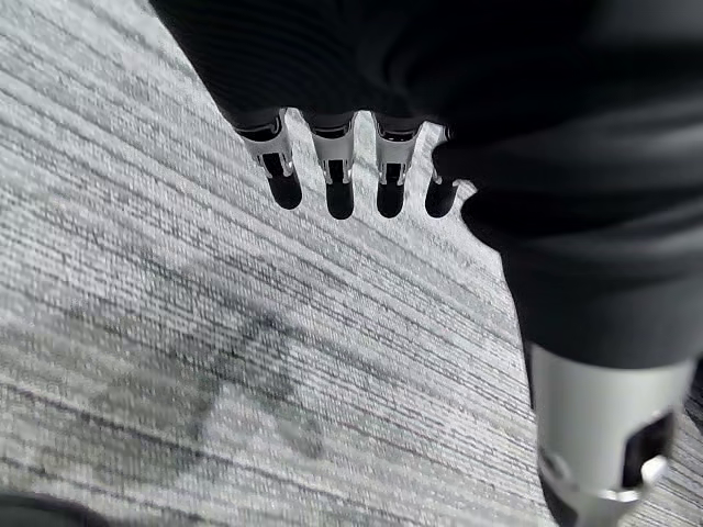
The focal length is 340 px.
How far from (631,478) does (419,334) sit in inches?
8.82

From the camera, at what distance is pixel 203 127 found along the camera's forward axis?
0.261 metres

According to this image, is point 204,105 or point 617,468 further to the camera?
point 204,105

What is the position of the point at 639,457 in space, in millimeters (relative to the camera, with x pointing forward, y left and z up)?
(67, -55, -34)

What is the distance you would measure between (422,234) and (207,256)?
0.674 feet

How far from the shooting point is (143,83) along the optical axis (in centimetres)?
24.9

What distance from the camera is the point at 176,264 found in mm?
214

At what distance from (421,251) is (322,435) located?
19.2 centimetres

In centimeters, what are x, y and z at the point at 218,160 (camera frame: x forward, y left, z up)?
(25.6, 10.5, 9.1)

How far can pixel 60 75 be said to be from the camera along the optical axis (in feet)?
0.723

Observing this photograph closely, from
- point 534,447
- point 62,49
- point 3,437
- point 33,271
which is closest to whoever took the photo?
point 3,437

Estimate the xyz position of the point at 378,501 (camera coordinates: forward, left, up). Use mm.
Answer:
(223, -12, -141)

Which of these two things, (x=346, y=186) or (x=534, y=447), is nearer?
(x=346, y=186)

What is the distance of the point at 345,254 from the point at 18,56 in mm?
246

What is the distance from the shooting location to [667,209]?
4.8 centimetres

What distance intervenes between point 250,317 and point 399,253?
0.498 feet

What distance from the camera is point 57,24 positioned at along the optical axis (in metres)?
0.231

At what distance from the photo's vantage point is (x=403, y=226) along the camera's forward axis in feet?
1.099

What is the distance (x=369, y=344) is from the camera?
26.3 centimetres

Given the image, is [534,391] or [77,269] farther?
[77,269]

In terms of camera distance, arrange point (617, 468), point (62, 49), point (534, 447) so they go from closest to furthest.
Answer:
point (617, 468) → point (62, 49) → point (534, 447)

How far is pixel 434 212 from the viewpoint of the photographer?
18.6 centimetres

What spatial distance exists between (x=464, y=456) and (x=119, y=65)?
386 mm
